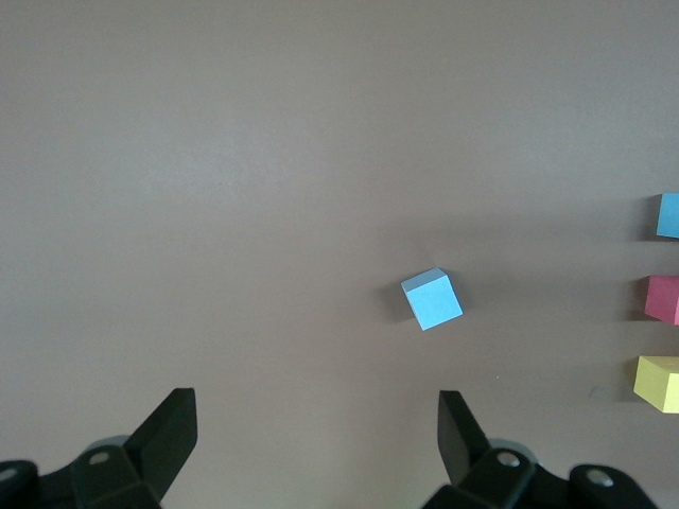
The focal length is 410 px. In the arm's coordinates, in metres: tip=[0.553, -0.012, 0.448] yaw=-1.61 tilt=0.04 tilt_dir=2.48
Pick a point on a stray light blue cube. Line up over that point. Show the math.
Stray light blue cube: pixel (430, 292)
Going straight down, the gripper lands at: (343, 263)
Error right in the picture ≈ 0.117 m
Error up in the picture ≈ -0.033 m
Picture right, in the arm's axes = (cos(yaw), sin(yaw)) = (cos(-1.61), sin(-1.61)) = (-0.039, -0.999)
Picture up, in the arm's axes = (-sin(yaw), cos(yaw)) = (0.999, -0.039)
Move = error right × picture right + error up × picture up = 0.117 × (-0.039, -0.999) + (-0.033) × (0.999, -0.039) = (-0.038, -0.116) m
Goal = tip + move = (0.553, -0.012) + (-0.038, -0.116) = (0.515, -0.128) m
Length of the move = √((-0.038)² + (-0.116)²) = 0.122 m
Lined up before the move (within 0.02 m)? 0.122 ≥ 0.02, so no
